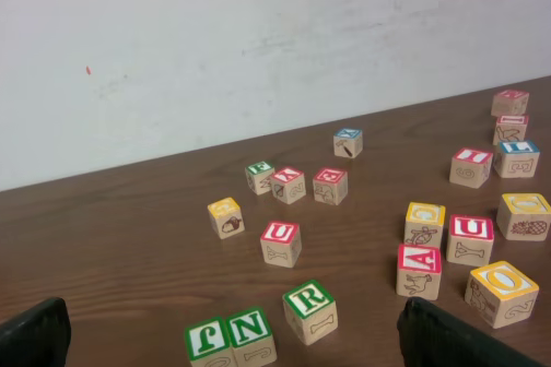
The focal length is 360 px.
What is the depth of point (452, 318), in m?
0.078
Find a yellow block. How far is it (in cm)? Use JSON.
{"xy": [504, 280], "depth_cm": 24.7}
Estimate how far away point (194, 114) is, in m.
0.600
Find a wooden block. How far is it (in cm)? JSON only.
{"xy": [526, 213], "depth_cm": 29.6}
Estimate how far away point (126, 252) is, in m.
0.413
